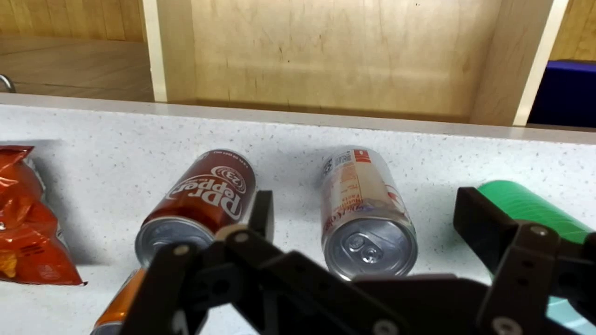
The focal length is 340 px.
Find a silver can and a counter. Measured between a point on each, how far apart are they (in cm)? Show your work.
Silver can: pixel (365, 205), depth ≈ 20.6 cm
Counter: pixel (283, 153), depth ≈ 28.9 cm
Difference in the image plane ≈ 6.4 cm
Depth difference = 28.9 − 20.6 = 8.3 cm
Total distance = √(difference in the image plane² + depth difference²) = √(6.4² + 8.3²) = 10.5 cm
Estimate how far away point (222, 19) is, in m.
0.394
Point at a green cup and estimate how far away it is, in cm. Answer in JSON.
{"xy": [538, 210], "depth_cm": 24.6}
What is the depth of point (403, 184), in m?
0.296
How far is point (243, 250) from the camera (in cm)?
10.9
